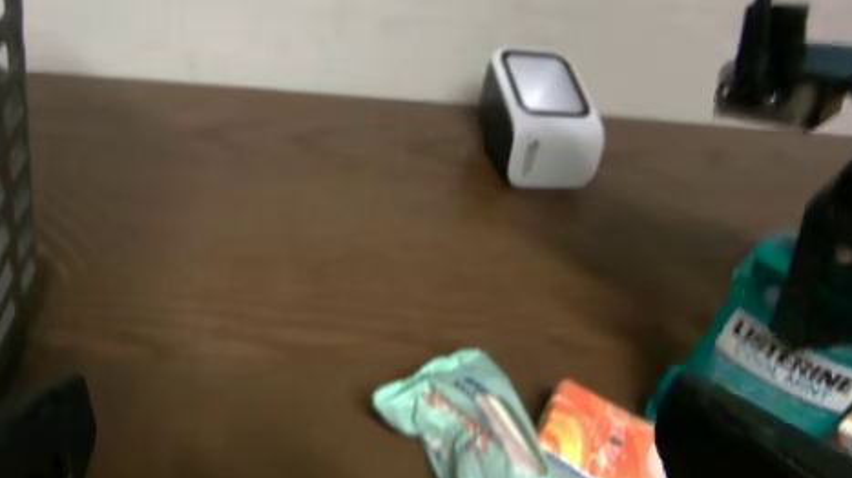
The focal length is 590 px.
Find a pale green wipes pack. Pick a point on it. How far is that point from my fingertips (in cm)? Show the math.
Where the fingertips would meet: pixel (362, 408), depth ≈ 9.5 cm
Pale green wipes pack: pixel (457, 407), depth ≈ 28.2 cm
Ahead = object depth - fingertip depth = 28.2 - 9.5 = 18.7 cm
Right of the fingertips ≈ 4.3 cm
Down from the fingertips ≈ 6.6 cm
Straight-line distance = √(ahead² + right² + down²) = √(18.7² + 4.3² + 6.6²) = 20.3 cm
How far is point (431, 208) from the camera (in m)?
0.48
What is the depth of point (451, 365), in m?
0.31
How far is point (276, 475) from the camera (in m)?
0.28
